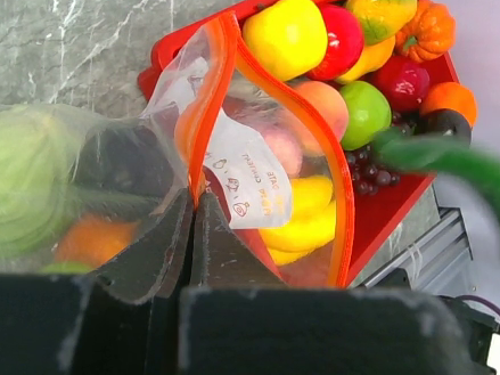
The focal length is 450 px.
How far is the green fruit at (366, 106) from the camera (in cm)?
51.5
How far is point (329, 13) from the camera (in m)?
0.451
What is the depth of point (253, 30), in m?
0.400
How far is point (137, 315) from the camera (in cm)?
4.3
